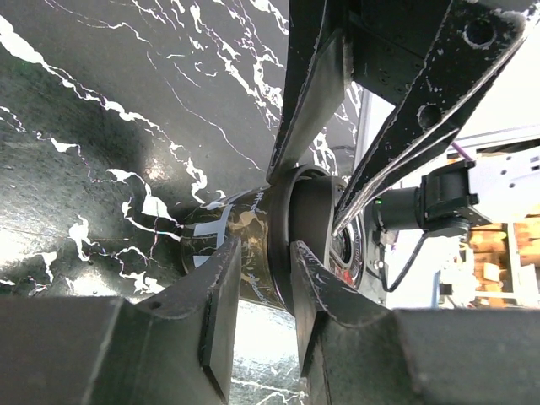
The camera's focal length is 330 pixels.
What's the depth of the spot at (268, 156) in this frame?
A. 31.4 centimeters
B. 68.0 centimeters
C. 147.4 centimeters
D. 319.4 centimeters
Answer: A
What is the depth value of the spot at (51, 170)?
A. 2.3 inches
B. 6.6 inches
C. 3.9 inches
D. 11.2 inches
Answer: B
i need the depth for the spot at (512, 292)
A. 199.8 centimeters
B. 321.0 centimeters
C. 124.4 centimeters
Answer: B
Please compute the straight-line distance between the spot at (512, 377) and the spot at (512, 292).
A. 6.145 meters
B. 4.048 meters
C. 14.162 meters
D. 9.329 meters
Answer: B
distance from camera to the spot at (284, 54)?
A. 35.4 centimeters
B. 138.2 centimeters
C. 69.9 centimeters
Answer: A
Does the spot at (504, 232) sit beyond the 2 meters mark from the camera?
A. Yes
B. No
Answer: A
